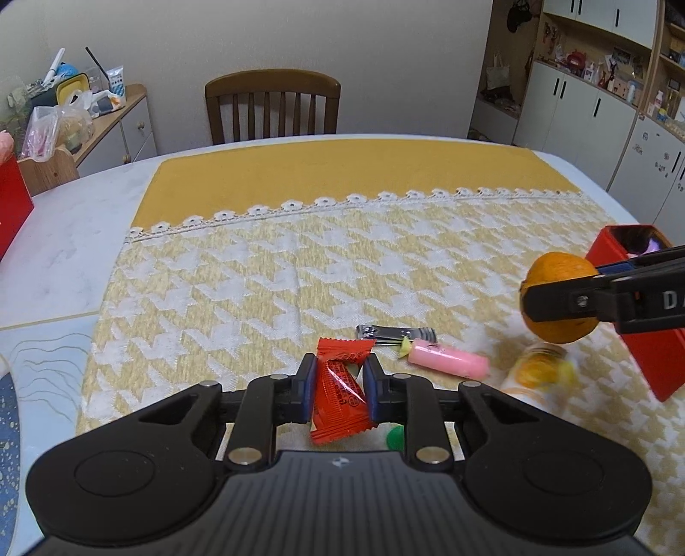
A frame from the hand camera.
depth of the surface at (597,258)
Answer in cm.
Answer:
Estimated at 25.0 centimeters.
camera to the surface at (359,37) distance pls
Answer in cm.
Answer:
It's 86.7 centimeters away.
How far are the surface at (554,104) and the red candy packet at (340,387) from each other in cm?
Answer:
Around 264.8 centimeters.
